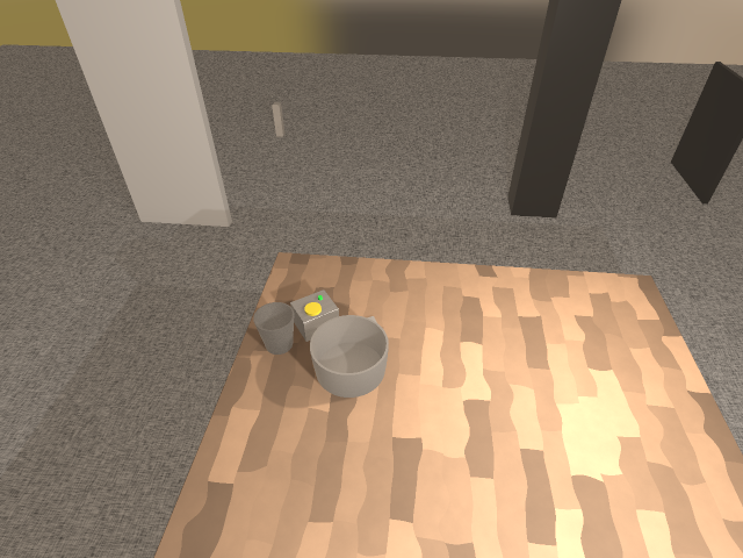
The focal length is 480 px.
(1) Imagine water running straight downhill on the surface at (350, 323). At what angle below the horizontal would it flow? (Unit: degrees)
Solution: 87
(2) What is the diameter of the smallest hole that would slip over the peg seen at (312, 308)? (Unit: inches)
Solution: 1.6
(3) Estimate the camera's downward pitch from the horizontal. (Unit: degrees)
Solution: 41
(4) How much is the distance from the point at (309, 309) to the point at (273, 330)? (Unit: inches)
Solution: 4.5
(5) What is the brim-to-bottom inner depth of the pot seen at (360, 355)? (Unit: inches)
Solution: 3.2
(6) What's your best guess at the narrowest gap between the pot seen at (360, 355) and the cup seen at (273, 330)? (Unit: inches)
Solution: 2.3
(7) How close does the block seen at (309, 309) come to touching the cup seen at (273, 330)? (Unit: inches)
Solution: 0.7
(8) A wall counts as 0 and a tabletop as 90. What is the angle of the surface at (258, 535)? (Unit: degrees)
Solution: 90
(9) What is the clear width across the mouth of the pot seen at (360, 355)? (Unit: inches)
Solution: 6.3
